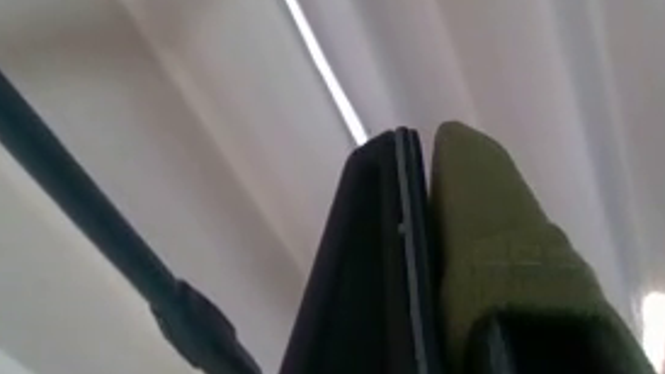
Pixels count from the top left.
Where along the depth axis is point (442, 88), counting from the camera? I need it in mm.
Its depth is about 758 mm.
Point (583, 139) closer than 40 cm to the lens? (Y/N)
N.
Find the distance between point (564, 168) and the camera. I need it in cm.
Point (564, 168) sits about 87.4 cm away.
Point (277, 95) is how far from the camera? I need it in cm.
Estimated at 71.2 cm.
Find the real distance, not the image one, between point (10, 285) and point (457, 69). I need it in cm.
Just about 47.2 cm.
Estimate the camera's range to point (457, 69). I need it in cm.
74.8 cm, roughly.
